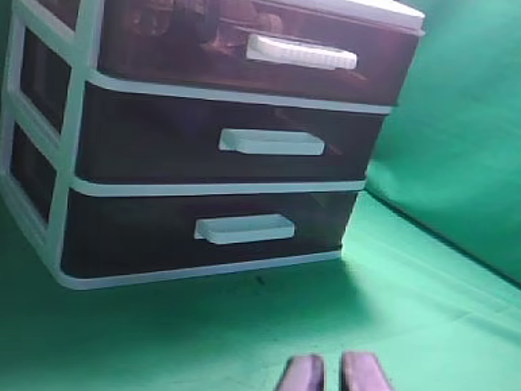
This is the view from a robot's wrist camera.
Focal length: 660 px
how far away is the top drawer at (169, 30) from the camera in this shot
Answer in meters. The top drawer at (169, 30) sits about 0.511 m away.
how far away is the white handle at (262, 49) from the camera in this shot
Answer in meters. The white handle at (262, 49) sits about 0.551 m away.
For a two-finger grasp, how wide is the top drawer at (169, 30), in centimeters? 7.3 cm wide.
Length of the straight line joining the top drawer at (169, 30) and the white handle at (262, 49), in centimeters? The distance is about 7.9 cm.
